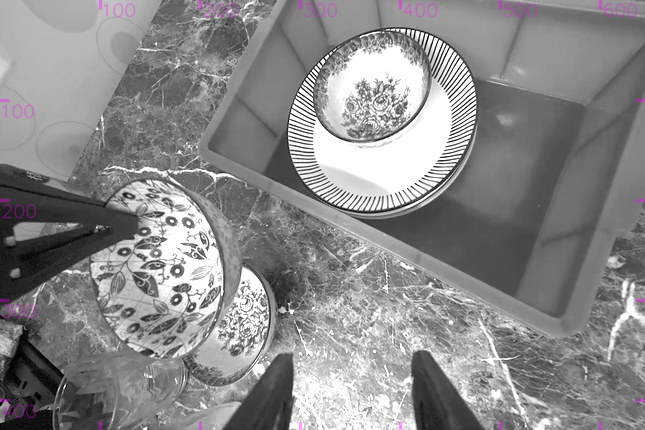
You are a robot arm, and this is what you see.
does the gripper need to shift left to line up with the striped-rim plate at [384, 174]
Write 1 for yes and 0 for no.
0
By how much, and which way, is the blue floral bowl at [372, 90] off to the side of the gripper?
2.6 centimeters to the right.
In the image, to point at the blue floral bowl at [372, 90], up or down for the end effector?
Up.
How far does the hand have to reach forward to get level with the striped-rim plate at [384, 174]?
21.4 centimeters.
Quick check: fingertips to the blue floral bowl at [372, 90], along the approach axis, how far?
27.0 centimeters.
